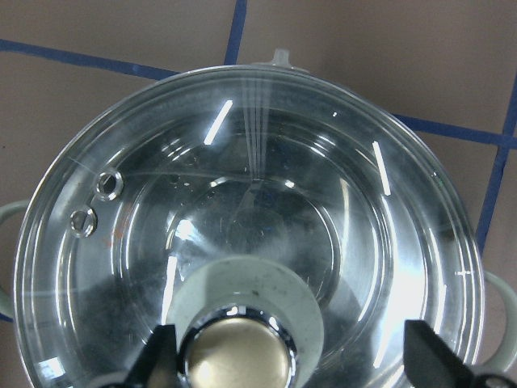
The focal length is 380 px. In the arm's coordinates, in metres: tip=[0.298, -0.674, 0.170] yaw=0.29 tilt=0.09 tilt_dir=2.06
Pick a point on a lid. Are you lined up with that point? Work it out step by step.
Lid: pixel (264, 162)
Spot straight below the gripper: (288, 330)
Gap right in the picture ≈ -0.009 m
Gap up in the picture ≈ 0.077 m
Picture right, in the arm's axes = (cos(yaw), sin(yaw)) = (cos(0.29), sin(0.29)) = (0.958, 0.286)
Picture up, in the arm's axes = (-sin(yaw), cos(yaw)) = (-0.286, 0.958)
Move = gap right × picture right + gap up × picture up = -0.009 × (0.958, 0.286) + 0.077 × (-0.286, 0.958) = (-0.031, 0.071) m
Goal = tip + move = (0.298, -0.674) + (-0.031, 0.071) = (0.267, -0.603) m
Distance to move = √((-0.031)² + 0.071²) = 0.077 m
Lined up (within 0.02 m)? 0.077 ≥ 0.02, so no
